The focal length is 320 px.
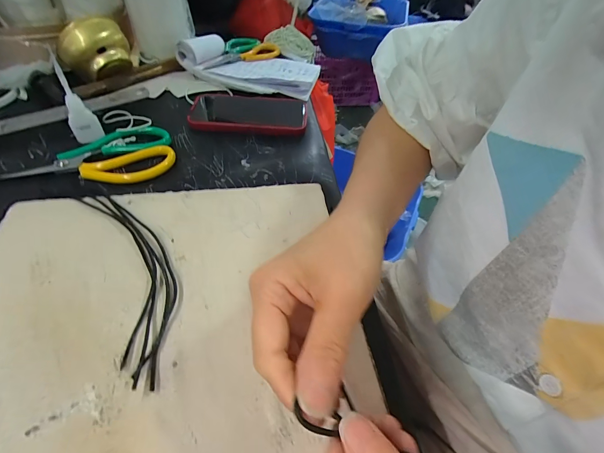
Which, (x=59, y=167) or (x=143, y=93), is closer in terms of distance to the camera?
(x=59, y=167)

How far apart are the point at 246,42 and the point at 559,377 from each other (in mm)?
701

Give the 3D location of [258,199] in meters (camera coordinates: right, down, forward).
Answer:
(-0.045, -0.028, 0.327)

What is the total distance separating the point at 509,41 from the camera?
0.21m

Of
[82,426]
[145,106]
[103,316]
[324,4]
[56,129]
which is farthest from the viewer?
[324,4]

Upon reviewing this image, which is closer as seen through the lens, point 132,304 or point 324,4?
point 132,304

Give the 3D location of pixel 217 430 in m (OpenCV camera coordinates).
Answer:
(-0.051, 0.123, 0.191)

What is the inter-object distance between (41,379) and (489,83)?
0.37m

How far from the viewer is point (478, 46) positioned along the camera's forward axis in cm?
23.4

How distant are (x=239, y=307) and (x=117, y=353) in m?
0.09

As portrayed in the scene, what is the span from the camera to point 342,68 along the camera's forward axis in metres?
2.11

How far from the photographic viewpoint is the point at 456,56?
0.25m

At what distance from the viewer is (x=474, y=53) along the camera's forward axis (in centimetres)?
23.7

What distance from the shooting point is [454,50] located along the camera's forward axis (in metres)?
0.25

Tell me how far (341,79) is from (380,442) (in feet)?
7.52

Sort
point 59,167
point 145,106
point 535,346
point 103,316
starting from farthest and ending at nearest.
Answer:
point 145,106
point 59,167
point 103,316
point 535,346

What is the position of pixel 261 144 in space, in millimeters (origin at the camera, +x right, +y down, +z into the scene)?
(-55, -112, 431)

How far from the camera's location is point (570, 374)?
0.19m

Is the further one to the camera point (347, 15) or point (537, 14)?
point (347, 15)

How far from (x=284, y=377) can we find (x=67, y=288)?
0.664ft

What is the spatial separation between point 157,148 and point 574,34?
0.40 m

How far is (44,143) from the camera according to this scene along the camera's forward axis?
408 millimetres

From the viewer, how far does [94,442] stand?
18.3 cm
